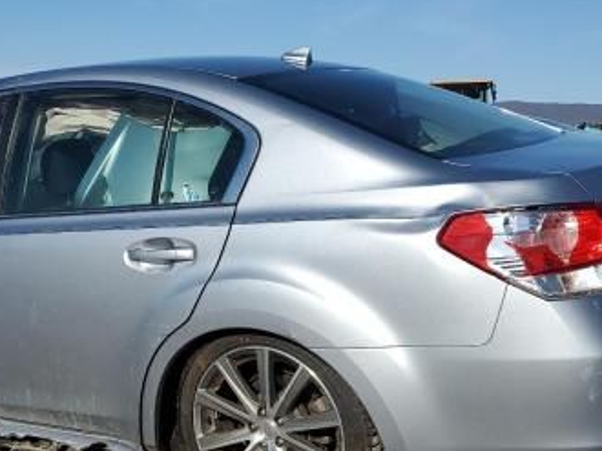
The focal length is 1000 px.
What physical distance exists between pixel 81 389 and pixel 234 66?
4.29 feet

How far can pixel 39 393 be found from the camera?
3.60 m

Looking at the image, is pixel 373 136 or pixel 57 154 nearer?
pixel 373 136

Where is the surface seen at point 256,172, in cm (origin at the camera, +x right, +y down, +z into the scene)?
(-14, -17, 325)

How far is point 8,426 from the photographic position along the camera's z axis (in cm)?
371

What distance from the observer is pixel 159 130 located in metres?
3.54

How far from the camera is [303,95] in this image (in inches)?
136

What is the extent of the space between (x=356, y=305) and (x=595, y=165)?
853mm

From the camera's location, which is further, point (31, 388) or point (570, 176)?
point (31, 388)

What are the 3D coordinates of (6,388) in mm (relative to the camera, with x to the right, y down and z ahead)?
(-1107, 607, 3665)

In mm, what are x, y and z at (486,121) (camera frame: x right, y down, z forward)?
(681, -381, 3846)

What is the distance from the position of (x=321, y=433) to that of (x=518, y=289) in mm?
821

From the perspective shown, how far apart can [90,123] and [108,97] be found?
119 millimetres

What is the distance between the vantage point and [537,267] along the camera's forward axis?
112 inches

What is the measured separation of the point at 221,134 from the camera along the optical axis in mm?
3392

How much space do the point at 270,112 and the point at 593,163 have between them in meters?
1.01

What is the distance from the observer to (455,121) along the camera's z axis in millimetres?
3707

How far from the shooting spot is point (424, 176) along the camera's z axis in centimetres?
300

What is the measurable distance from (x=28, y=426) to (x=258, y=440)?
0.98 metres

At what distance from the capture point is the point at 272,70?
3751 mm
